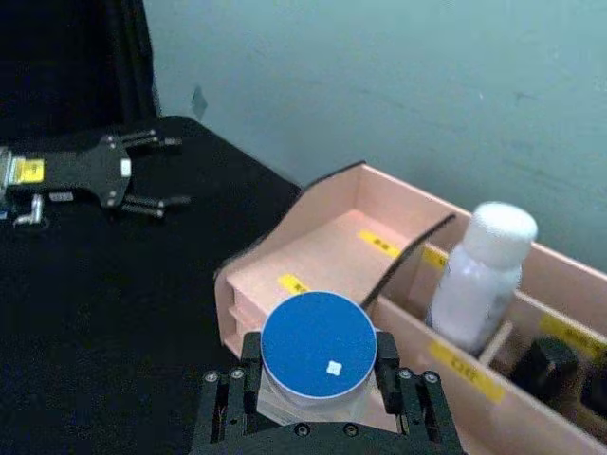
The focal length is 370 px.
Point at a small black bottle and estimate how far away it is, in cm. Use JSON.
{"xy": [540, 364], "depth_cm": 22.7}
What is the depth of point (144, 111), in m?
0.94
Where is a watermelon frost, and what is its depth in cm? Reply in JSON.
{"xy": [317, 346], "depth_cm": 14.8}
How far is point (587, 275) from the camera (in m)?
0.27
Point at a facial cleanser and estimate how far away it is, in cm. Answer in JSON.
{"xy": [478, 275], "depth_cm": 22.4}
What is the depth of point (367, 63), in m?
0.44
